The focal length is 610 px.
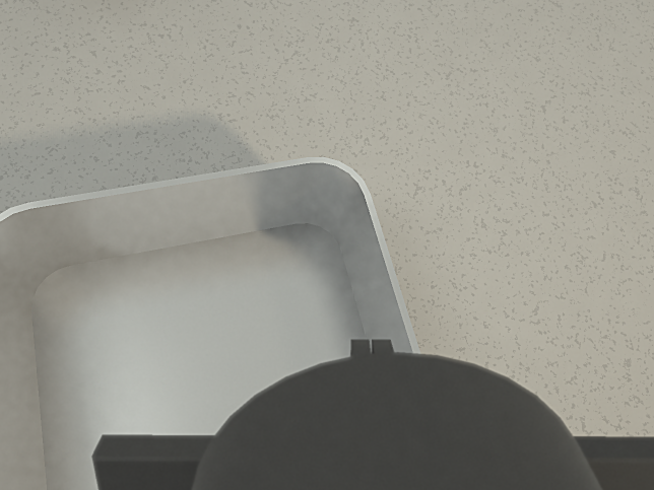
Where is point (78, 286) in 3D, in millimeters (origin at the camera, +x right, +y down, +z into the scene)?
(-150, 25, 369)

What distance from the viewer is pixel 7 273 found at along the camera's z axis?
0.32 m

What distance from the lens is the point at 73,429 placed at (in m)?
0.34

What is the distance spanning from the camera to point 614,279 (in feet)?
1.39

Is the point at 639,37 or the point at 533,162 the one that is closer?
the point at 533,162

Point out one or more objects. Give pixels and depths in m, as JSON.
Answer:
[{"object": "bin", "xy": [164, 312], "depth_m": 0.370}]

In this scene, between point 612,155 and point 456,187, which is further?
point 612,155

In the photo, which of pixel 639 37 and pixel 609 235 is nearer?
pixel 609 235

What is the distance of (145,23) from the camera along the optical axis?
1.484 ft

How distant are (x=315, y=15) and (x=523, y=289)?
0.26 m

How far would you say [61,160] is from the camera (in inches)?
15.83

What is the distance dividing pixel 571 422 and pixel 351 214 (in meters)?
0.19

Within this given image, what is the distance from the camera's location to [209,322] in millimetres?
372

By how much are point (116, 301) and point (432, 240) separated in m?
0.21

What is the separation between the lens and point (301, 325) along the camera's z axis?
379 millimetres

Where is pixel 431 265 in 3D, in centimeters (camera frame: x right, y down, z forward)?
(6.9, 1.4, 40.9)

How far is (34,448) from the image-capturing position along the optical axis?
318mm

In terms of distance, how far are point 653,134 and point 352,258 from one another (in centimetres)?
27.5
